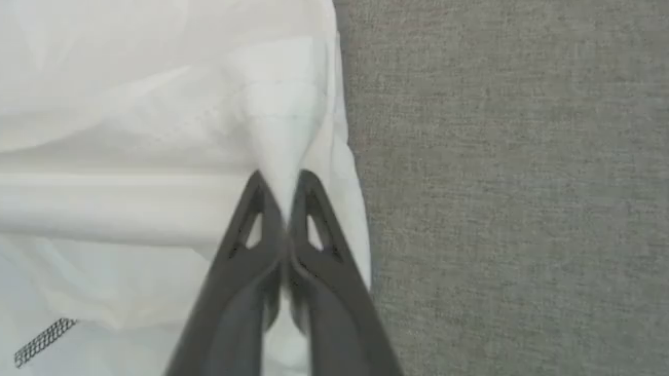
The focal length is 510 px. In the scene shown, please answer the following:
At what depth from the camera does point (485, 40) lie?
17.6cm

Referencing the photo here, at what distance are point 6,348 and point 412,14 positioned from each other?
0.216m

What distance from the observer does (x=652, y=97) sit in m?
0.157

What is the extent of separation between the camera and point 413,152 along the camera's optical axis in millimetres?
175

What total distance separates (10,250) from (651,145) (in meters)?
0.246

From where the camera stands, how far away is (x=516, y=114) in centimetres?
16.8

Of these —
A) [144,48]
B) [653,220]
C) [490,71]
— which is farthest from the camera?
[144,48]

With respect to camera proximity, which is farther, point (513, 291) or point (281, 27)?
point (281, 27)

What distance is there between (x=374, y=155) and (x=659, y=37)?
0.301ft

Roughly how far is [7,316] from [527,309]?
20.7cm

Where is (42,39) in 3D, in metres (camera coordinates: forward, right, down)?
(0.234, -0.147, -0.074)

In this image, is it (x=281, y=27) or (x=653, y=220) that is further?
(x=281, y=27)

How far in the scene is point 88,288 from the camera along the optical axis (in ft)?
0.648

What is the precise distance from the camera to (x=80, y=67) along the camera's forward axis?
221 mm

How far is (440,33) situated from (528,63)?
3.1 centimetres

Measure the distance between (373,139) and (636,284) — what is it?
85mm

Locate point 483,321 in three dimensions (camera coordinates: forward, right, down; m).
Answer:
(0.158, 0.042, 0.038)

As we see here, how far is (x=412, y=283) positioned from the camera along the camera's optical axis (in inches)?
6.56

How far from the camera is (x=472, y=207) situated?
0.543ft

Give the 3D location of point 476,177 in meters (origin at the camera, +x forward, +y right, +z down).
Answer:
(0.167, 0.044, -0.004)

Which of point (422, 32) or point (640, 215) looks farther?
point (422, 32)

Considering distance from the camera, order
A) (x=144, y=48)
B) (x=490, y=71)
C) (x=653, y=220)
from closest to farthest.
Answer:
(x=653, y=220) < (x=490, y=71) < (x=144, y=48)

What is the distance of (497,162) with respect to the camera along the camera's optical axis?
166 millimetres
